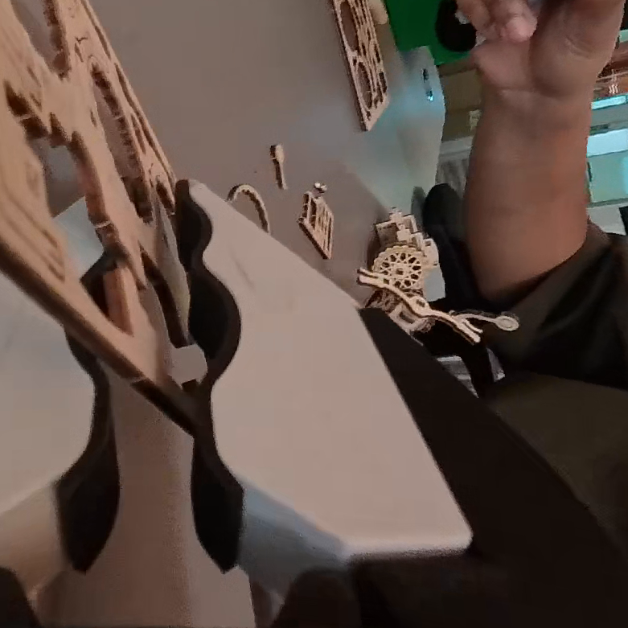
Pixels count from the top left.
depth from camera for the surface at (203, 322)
Roughly 10.7 centimeters from the viewpoint.
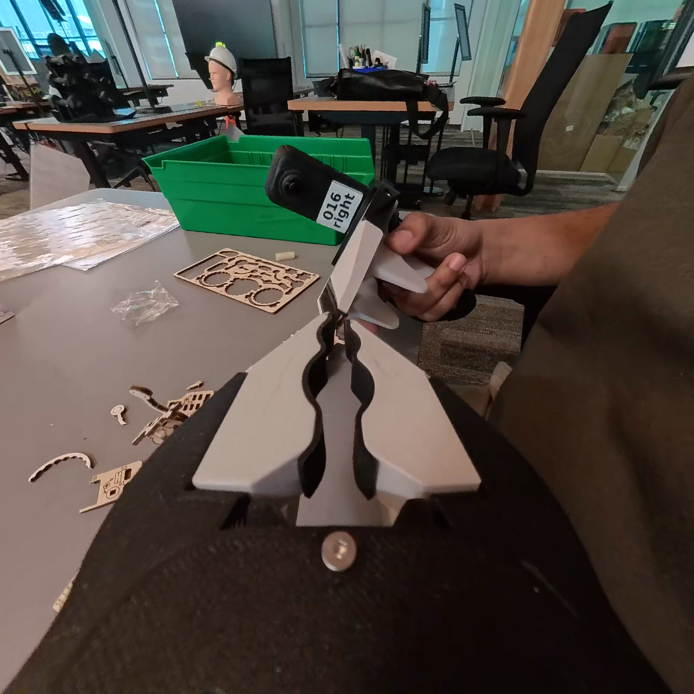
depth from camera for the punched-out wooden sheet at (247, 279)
Roughly 37.0 centimeters from the viewpoint.
